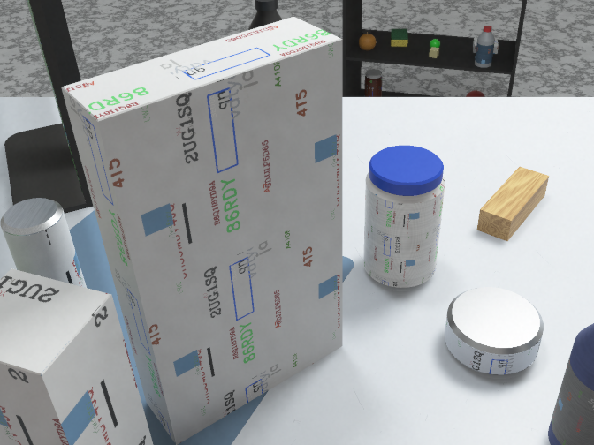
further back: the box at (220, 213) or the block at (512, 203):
block
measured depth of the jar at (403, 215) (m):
0.642
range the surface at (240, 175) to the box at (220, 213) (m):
0.030
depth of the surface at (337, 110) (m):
0.491
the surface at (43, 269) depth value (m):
0.611
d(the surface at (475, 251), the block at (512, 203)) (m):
0.072
